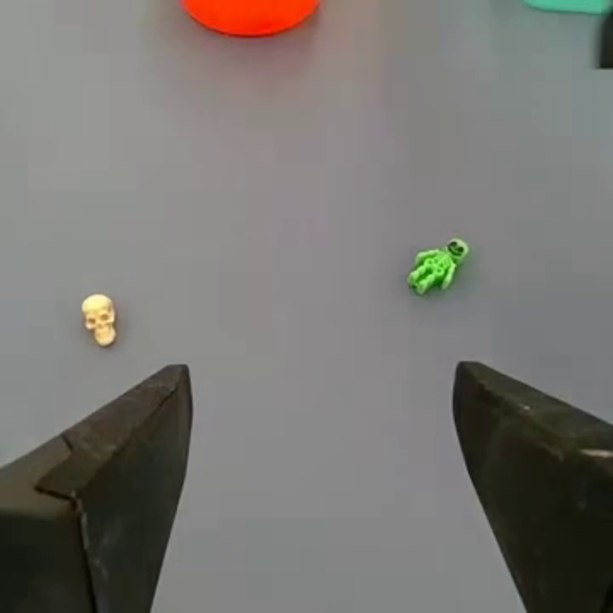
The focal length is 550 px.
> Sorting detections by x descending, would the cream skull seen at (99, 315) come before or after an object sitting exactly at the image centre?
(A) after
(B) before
A
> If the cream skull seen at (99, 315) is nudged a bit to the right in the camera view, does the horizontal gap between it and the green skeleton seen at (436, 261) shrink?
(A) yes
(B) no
A
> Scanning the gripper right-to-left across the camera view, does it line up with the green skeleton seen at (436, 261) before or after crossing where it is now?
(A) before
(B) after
A
